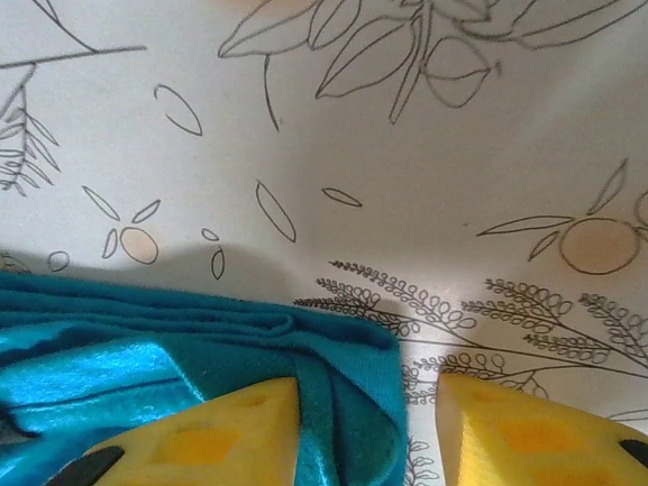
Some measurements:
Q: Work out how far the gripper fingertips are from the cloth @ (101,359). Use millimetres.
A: roughly 58 millimetres
